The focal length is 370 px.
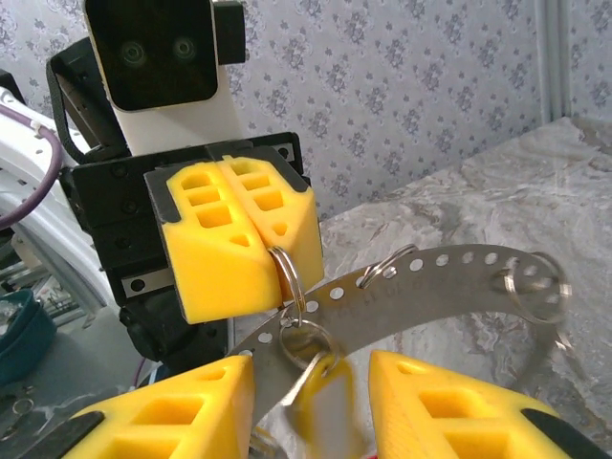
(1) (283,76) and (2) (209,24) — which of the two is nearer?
(2) (209,24)

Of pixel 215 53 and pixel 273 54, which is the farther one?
pixel 273 54

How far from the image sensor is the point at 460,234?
1.751 feet

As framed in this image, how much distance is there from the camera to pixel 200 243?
0.105m

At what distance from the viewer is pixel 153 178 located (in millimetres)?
132

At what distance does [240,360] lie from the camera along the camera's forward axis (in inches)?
3.40

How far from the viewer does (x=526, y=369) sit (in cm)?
33.6

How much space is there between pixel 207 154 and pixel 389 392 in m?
0.117

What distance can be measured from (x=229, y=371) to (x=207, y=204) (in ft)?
0.187

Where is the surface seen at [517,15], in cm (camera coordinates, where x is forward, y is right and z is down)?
(68.3, 38.9, -39.6)

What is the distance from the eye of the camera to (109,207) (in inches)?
5.84

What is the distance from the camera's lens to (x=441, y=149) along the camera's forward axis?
0.767 meters

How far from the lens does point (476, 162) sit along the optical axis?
2.286 ft

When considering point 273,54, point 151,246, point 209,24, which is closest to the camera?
point 209,24

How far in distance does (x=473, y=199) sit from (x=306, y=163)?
1.009 feet

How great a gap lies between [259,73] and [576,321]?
570 millimetres

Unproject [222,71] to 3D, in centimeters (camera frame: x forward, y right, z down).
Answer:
(15.3, -3.5, -6.5)
